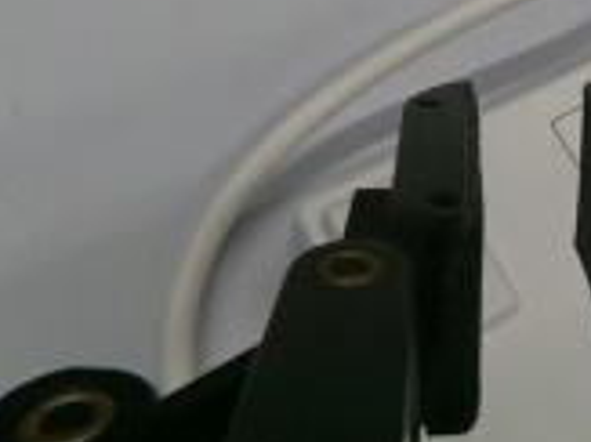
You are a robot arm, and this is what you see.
(1) What distance is there between pixel x=324, y=132 and pixel x=1, y=99, in centimetres?
Solution: About 7.6 cm
(2) What is the depth value of pixel x=581, y=414, in centimetres?
Solution: About 15.6 cm
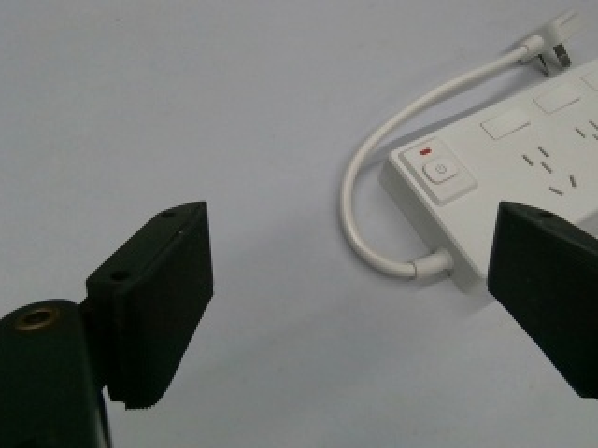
(3) What distance is there between pixel x=141, y=84 and pixel x=144, y=45, in centimetres?
Solution: About 3.8 cm
(4) What is the depth value of pixel x=542, y=266, in centimetres?
Solution: About 8.5 cm
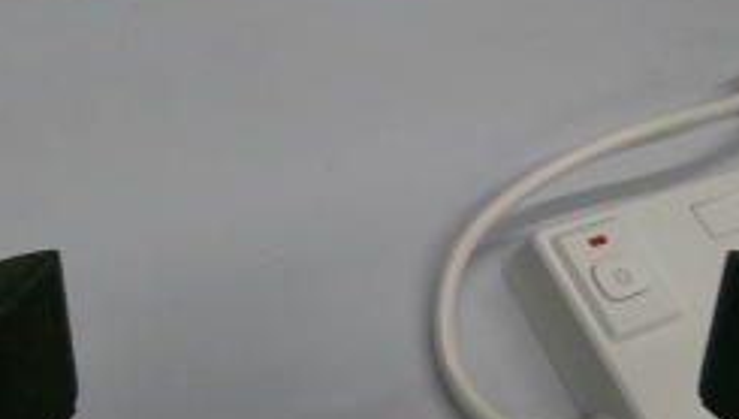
(5) What distance is there between pixel x=209, y=366 and pixel x=61, y=97, in centimetres?
Solution: About 11.5 cm
(6) What is the depth value of pixel x=61, y=97, in centimetres?
Solution: About 23.2 cm
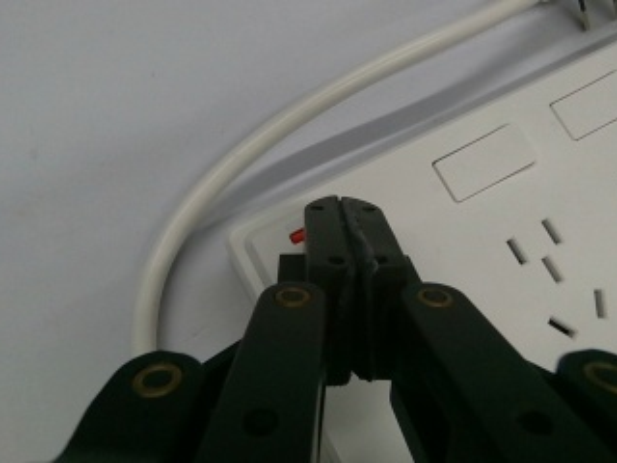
(7) What distance is there between pixel x=425, y=97 and pixel x=531, y=294, in centimetres?
Solution: About 8.0 cm
(8) What is the depth value of pixel x=484, y=116, in centimetres?
Solution: About 12.4 cm
